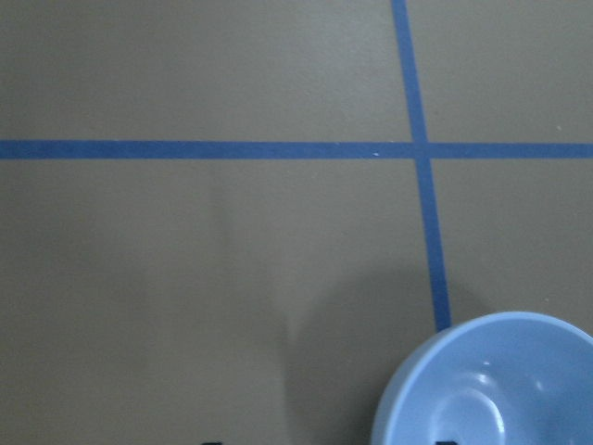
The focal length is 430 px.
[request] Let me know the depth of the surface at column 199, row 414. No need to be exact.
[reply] Roughly 22 centimetres.
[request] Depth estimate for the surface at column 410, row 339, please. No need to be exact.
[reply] It's about 25 centimetres away.
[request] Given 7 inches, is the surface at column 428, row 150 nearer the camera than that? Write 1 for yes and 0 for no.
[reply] 0
